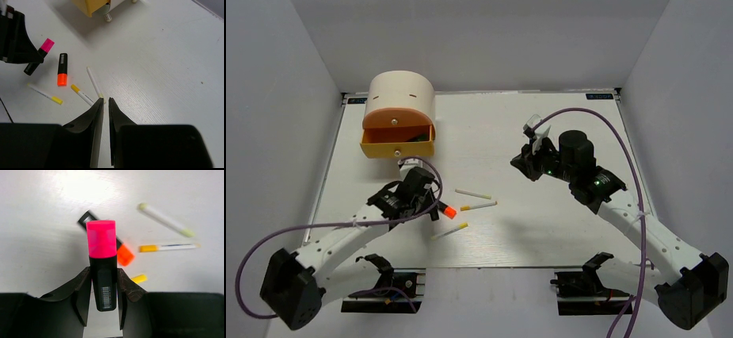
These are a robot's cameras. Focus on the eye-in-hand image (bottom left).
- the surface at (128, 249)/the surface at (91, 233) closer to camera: The surface at (91, 233)
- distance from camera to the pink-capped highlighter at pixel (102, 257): 12.9 centimeters
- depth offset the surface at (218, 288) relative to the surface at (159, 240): 7.3 centimeters
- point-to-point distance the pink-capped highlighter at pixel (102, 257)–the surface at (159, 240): 15.3 centimeters
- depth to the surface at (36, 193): 17.8 centimeters
